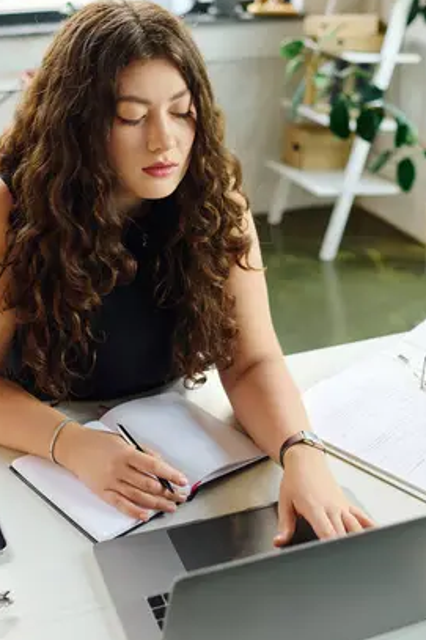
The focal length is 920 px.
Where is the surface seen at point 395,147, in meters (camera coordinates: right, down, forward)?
(0.73, -0.69, 3.64)

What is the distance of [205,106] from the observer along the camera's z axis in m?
1.25

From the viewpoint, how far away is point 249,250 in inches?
55.6

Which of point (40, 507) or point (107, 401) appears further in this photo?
point (107, 401)

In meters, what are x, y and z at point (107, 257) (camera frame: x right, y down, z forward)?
(-0.15, -0.09, 1.29)

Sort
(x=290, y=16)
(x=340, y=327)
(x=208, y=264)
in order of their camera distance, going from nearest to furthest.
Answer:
(x=208, y=264), (x=340, y=327), (x=290, y=16)

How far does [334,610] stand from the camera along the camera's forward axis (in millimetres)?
876

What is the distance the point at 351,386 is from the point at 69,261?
46 cm

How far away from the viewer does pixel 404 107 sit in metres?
3.91

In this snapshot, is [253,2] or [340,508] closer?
[340,508]

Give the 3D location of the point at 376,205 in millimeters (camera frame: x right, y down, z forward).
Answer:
(757, -531, 4252)

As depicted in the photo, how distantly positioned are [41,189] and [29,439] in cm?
34

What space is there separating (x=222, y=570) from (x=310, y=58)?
3.33 meters

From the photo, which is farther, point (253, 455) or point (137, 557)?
point (253, 455)

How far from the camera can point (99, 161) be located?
3.96ft

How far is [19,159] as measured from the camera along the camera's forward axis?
1340mm

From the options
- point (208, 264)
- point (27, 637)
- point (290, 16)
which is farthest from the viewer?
point (290, 16)

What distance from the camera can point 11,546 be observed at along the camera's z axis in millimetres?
1057

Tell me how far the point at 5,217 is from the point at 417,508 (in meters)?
0.67

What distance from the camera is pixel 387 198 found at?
416 centimetres

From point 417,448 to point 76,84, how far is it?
66 cm

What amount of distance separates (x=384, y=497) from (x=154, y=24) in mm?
674

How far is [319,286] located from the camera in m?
3.52
